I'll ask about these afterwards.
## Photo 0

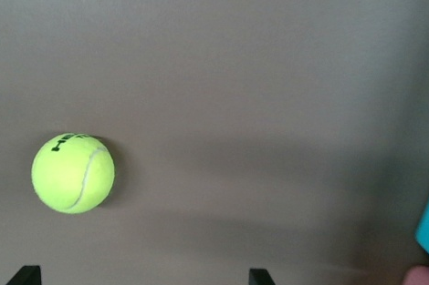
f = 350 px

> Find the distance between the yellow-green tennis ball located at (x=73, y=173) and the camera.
10.2 inches
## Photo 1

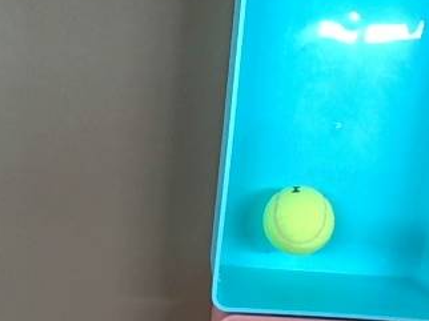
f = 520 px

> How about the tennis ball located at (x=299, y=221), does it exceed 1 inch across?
yes
